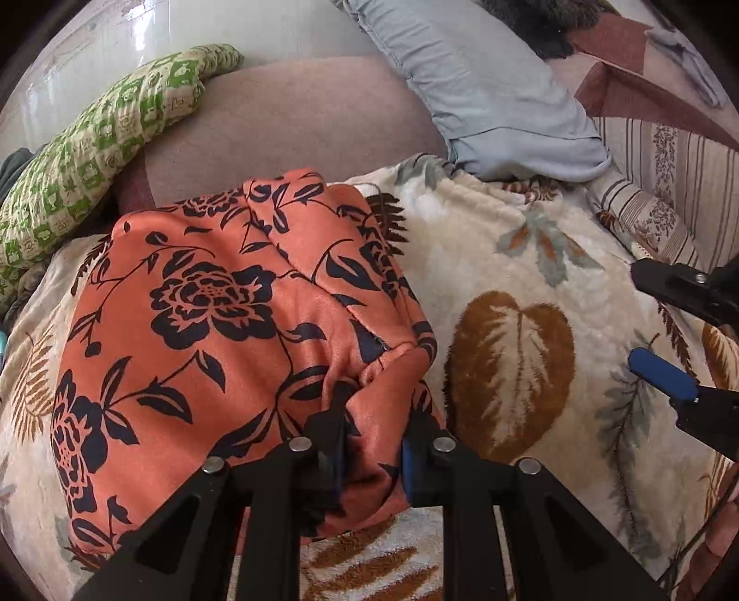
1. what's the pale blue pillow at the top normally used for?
resting your head on
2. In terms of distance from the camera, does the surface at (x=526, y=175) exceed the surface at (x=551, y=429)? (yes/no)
yes
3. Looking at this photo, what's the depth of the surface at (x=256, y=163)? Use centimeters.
32.6 cm
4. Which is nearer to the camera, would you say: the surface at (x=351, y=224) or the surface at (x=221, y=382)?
the surface at (x=221, y=382)
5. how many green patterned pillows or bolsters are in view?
There is one, at the upper left.
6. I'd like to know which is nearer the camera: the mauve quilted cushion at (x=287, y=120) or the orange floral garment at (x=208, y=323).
the orange floral garment
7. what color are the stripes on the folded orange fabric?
no stripes, it has a black floral print
